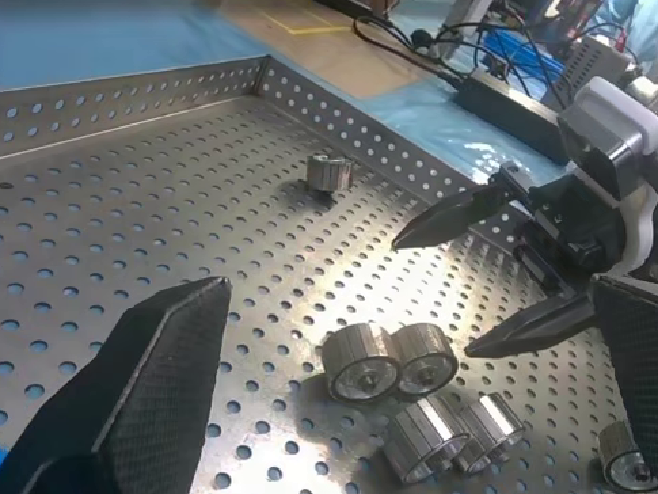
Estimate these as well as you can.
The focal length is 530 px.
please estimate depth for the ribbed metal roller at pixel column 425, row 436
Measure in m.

About 0.21 meters from the camera.

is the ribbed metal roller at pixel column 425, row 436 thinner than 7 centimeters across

yes

